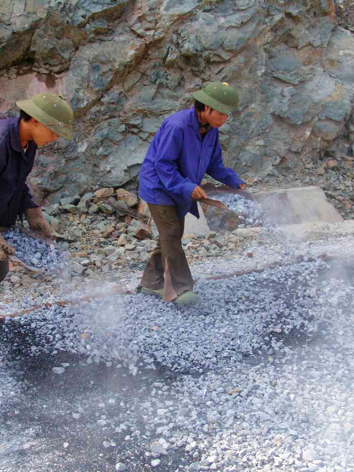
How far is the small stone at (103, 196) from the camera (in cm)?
805.5
